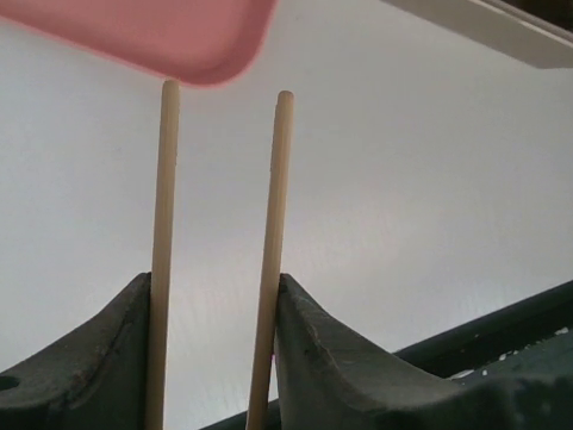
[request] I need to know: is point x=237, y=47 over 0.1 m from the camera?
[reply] yes
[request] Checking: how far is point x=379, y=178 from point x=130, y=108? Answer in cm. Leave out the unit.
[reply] 15.9
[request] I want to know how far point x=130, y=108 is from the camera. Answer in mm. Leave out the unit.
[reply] 271
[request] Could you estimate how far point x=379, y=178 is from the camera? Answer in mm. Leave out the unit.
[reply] 332
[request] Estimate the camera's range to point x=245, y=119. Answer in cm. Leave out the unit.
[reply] 29.5
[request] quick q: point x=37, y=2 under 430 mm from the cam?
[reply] yes
